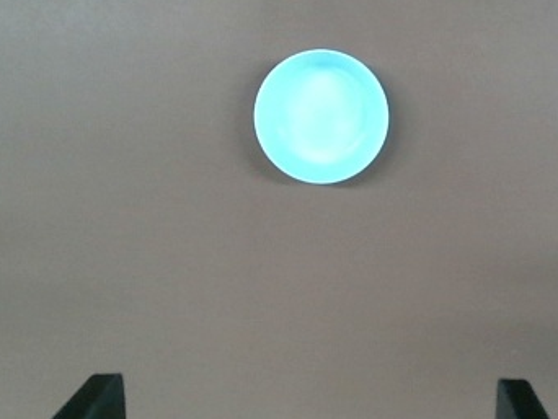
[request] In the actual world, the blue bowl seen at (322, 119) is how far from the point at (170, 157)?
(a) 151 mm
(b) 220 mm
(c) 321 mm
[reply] a
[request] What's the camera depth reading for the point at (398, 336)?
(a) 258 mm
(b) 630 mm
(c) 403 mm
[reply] b
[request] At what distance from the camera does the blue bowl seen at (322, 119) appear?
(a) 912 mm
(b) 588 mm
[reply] b
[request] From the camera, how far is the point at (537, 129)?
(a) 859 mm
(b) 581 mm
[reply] b
